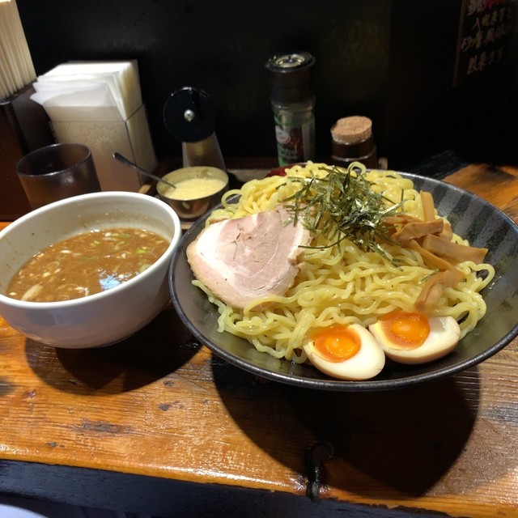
required jaw opening for the pepper grinder at (193, 127)	44 mm
true length of the soft-boiled egg half at (415, 336)	54 mm
the yellow ramen noodle at (341, 274) longest visible dimension	195 mm
the napkin dispenser breadth	91 mm
